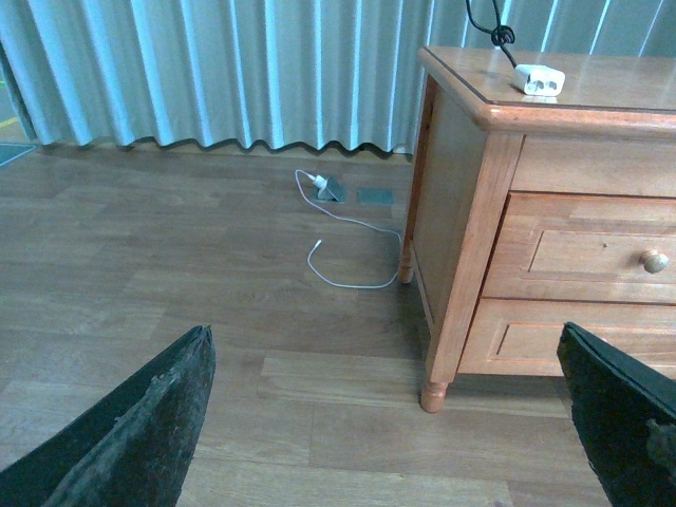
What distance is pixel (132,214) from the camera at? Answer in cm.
The camera is 123.8 centimeters from pixel (132,214).
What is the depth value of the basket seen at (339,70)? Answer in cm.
I can't find the basket in this picture.
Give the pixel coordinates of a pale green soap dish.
I don't see the pale green soap dish anywhere in the frame.
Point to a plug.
(317,244)
